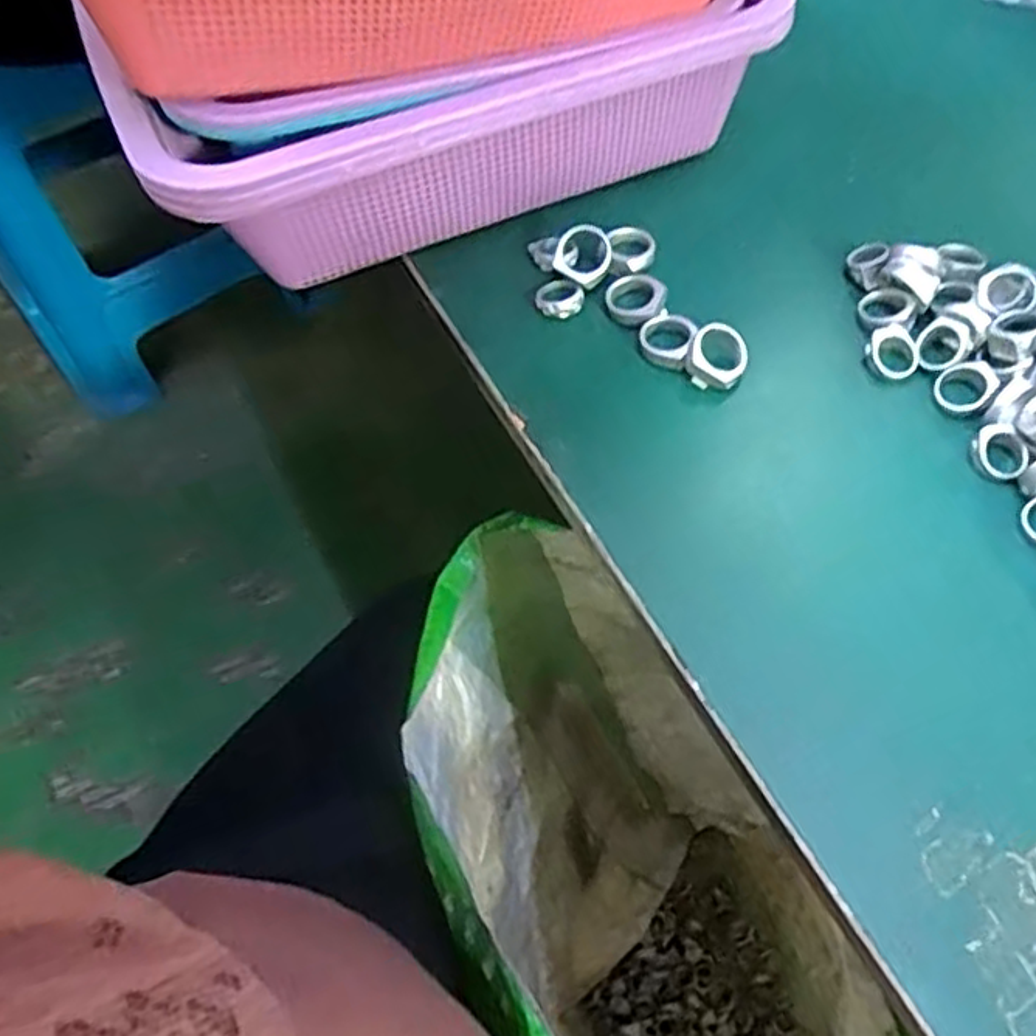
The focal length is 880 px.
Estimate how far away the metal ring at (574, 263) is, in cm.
42.1
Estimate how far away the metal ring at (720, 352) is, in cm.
39.5
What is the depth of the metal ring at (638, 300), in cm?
42.0
